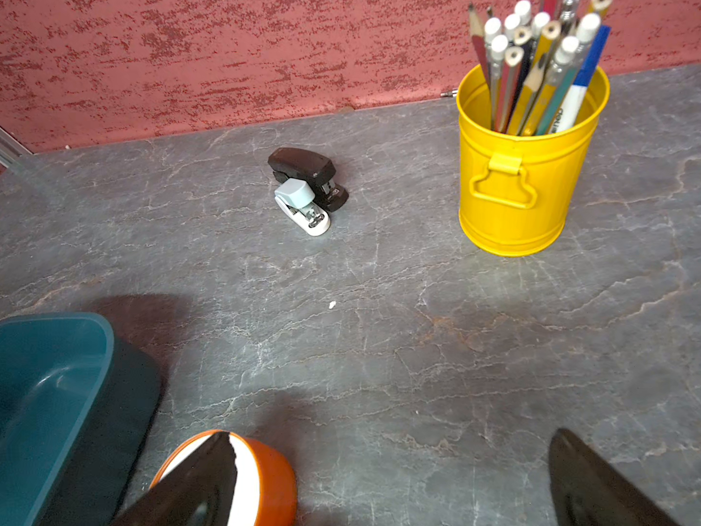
Please say which is farther from the gripper's fingertips: the blue storage box near (x=43, y=397) or the stapler near (x=294, y=163).
The blue storage box.
Does the pen cup near (x=519, y=173) have to shift right or left so it's in the horizontal middle of the photo?
Left.
The pen cup near (x=519, y=173) is the goal: which vertical direction on screen gets the blue storage box near (x=43, y=397) there?
Up.
In camera depth, does carrying the pen cup near (x=519, y=173) to the stapler near (x=294, y=163) take it farther from the lens or closer to the lens?
Farther.
